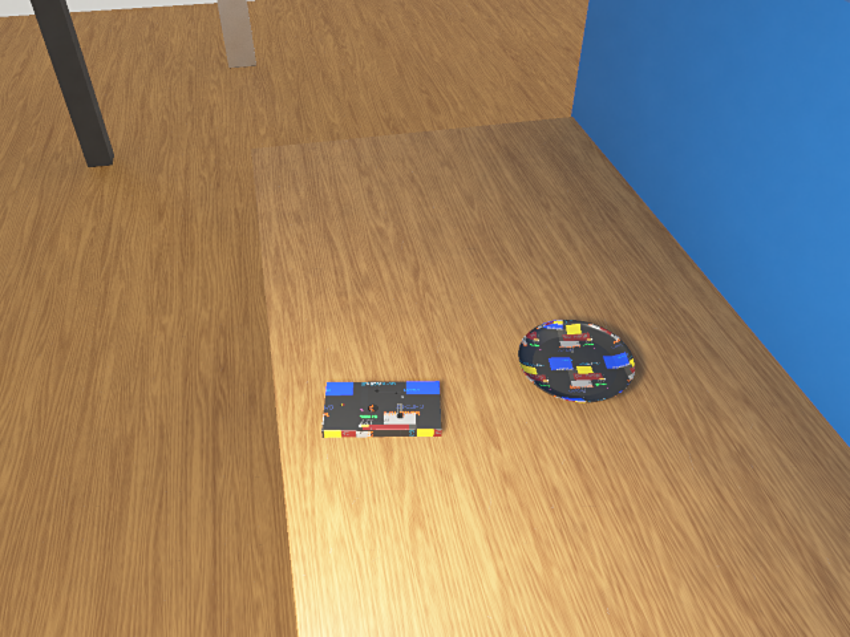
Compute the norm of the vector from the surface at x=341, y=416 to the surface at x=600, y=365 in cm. 46.8 cm
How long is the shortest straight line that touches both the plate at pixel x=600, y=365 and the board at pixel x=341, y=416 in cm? 14.6 cm
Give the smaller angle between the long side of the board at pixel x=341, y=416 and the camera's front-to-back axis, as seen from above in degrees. 88°
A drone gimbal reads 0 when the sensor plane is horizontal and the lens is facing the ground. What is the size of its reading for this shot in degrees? 48°
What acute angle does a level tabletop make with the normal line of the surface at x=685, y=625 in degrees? 90°
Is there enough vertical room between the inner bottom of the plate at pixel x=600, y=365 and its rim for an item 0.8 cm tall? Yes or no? yes
